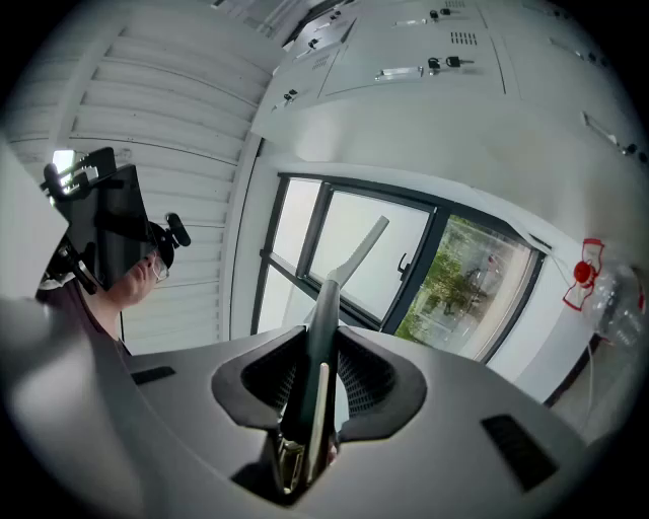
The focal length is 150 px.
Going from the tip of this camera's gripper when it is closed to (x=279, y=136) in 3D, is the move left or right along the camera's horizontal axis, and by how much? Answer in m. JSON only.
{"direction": "left", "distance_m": 0.205}

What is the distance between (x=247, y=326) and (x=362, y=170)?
2.416 meters

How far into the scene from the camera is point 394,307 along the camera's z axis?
905 millimetres

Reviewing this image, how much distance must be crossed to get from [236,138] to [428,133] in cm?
175.0

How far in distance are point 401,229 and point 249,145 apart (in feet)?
5.168

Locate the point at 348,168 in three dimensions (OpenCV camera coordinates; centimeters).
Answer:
(13.7, -46.3, 78.1)

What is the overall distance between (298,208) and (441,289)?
1.377 meters

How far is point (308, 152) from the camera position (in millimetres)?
690

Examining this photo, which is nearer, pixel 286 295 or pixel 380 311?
pixel 380 311

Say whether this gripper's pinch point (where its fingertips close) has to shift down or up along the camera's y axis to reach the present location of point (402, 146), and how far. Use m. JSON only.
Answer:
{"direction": "up", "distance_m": 0.417}

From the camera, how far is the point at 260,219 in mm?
1620

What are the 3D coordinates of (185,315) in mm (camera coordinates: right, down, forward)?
(-1662, 759, 1399)

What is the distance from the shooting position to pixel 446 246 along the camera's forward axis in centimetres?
82.3

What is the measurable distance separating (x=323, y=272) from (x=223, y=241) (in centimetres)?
116.1

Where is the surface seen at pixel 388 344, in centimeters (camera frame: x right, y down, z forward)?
(3.5, 4.9, 7.2)

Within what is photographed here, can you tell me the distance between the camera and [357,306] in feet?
3.616

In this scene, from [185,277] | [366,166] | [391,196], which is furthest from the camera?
[185,277]

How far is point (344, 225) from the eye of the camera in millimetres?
1195

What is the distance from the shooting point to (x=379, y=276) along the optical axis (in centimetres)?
103.5

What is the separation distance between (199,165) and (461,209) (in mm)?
2085

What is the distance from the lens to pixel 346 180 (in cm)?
105.1

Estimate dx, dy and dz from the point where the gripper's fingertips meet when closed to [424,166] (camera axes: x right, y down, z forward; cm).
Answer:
(38.3, -37.4, 36.2)

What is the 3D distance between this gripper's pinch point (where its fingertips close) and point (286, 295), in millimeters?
1515

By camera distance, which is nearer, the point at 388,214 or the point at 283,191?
the point at 388,214

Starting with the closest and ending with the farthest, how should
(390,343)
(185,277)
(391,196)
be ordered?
(390,343) < (391,196) < (185,277)

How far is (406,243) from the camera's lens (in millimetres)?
944
